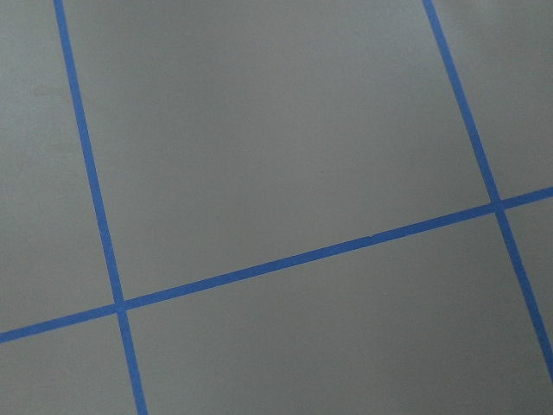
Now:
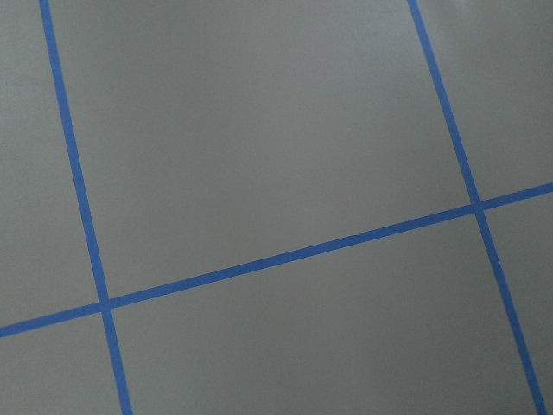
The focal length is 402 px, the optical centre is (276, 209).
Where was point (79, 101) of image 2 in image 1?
[94, 108]
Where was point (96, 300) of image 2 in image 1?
[111, 301]
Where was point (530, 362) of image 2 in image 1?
out of view
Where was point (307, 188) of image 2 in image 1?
[318, 189]
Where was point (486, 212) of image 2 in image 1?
[506, 211]
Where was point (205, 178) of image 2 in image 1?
[216, 181]
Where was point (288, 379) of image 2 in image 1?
[300, 383]
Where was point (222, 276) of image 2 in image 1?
[234, 278]
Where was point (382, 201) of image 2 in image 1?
[396, 202]
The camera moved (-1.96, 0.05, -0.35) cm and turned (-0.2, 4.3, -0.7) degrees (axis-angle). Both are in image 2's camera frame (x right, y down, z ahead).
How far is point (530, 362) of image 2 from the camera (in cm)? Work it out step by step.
Same point in image 1: out of view, so can't triangulate
Depth ≈ 41.4 cm
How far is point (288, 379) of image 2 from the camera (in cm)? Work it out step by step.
Same point in image 1: (300, 383)
Lens distortion: small
With the camera's turn undone = (300, 383) rotated by (0.2, -4.3, 0.7) degrees = (268, 381)
Parallax in x = 268 − 288 = -20 px
Pixels from centre = 268 − 276 = -8 px
Depth = (focal length × move right − pixels from centre × move ahead) / parallax = (402 × (-1.96) − (-8) × (-0.35)) / (-20) = (-787.92 − 2.8) / (-20) = -790.72 / (-20) = 39.5 cm
